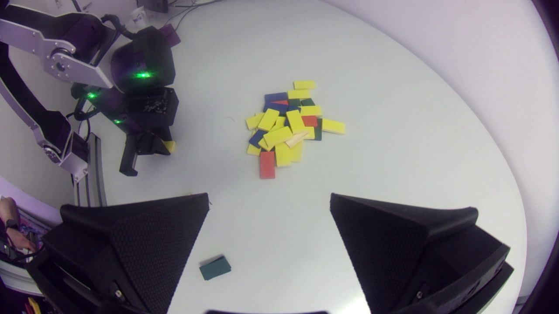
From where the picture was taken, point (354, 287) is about 0.208m away.
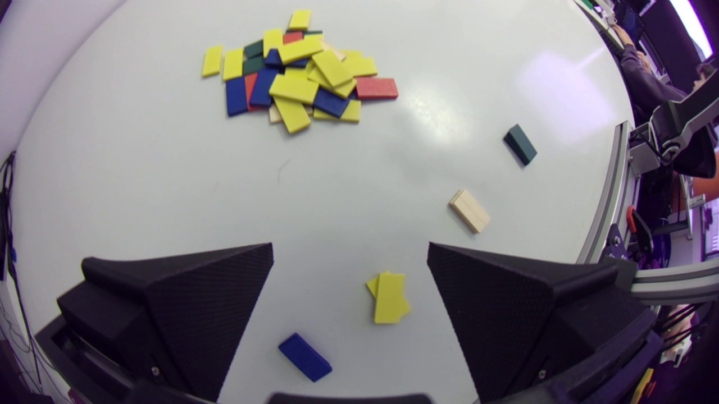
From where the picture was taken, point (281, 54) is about 0.216m away.
